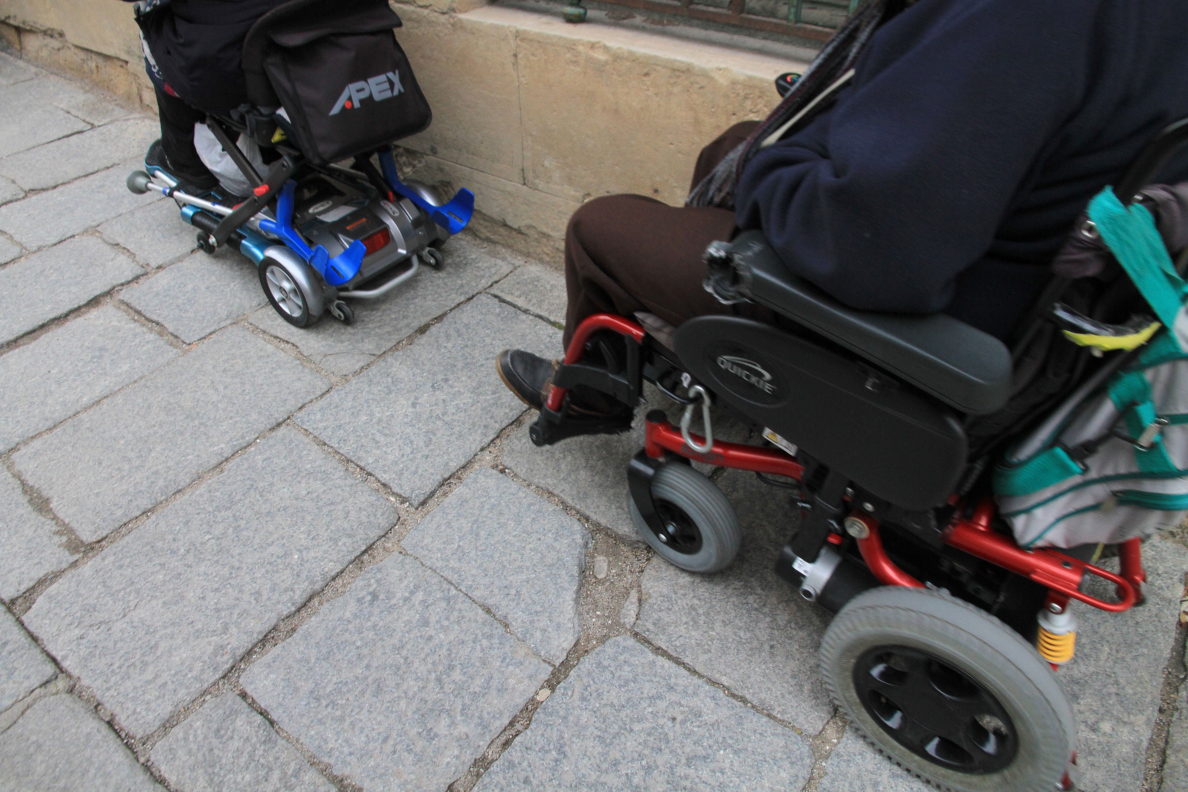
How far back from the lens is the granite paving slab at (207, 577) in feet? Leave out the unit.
4.3

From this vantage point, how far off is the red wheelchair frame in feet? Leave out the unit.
3.4

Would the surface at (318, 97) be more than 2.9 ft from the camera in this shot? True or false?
true

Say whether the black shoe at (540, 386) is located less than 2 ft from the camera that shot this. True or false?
false

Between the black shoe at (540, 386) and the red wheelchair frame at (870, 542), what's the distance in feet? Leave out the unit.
1.9

